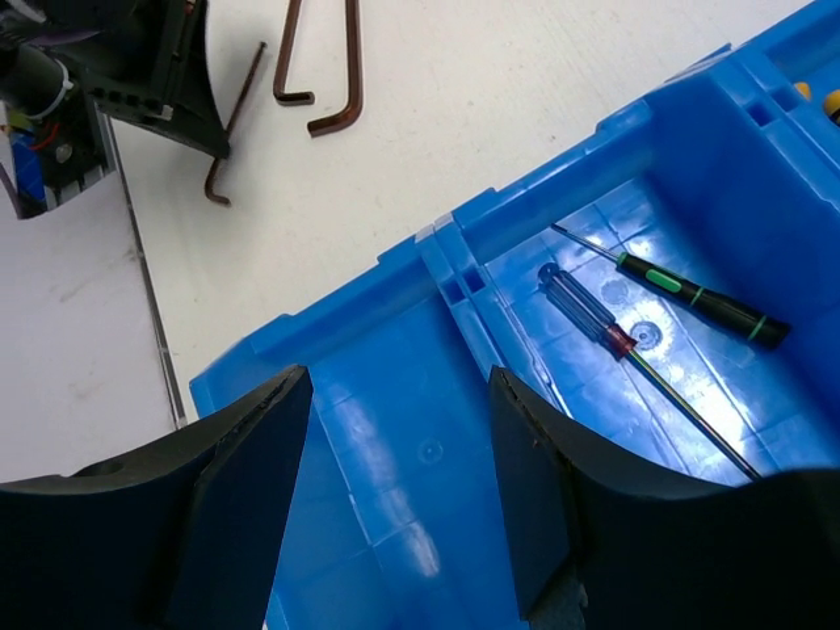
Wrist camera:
To pass between the thin silver shaft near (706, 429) and the hex key near (339, 121) without going around either, which side of the thin silver shaft should the fingers skim past, left or right?
Left
If the thin silver shaft started tipping sideways toward the hex key near (339, 121), which side of the thin silver shaft, left or right as the camera sees it, would need a brace?
Left
